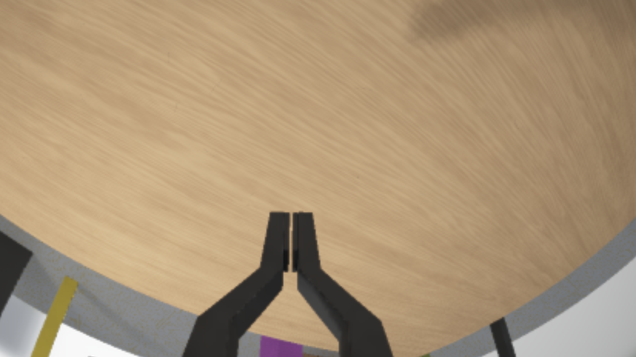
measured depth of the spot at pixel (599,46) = 154 mm
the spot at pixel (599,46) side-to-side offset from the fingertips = Right by 258 mm
